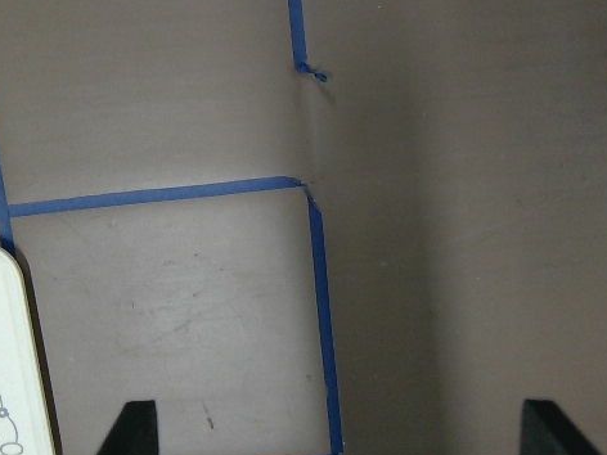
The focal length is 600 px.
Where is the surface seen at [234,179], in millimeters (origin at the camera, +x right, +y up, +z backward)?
(-53, 37, -460)

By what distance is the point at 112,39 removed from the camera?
17.13 inches

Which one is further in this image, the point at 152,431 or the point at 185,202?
the point at 185,202

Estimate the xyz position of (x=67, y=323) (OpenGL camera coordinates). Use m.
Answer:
(-0.188, -0.076, -0.479)

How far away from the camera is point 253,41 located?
439mm

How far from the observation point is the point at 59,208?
1.509ft

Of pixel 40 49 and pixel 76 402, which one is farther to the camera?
pixel 76 402

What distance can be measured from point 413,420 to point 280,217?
0.205m

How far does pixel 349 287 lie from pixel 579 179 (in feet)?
0.656

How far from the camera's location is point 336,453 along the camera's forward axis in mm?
511

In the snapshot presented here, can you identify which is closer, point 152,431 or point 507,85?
point 152,431

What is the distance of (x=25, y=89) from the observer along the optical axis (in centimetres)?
44.0

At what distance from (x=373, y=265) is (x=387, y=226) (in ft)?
0.109

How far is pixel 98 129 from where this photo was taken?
0.448 metres

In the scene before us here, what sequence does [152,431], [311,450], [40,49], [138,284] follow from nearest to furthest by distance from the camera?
[152,431] < [40,49] < [138,284] < [311,450]

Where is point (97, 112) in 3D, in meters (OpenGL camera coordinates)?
(-0.156, 0.087, -0.446)

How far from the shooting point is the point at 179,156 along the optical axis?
0.455m

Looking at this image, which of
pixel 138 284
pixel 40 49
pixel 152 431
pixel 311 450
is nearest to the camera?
pixel 152 431

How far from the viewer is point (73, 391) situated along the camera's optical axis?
49.1 cm

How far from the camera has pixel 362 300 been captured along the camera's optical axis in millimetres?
484

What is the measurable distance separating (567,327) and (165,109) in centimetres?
36.7

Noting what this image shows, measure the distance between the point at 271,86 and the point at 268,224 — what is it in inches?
4.18

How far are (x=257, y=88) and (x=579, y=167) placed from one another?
0.258 metres
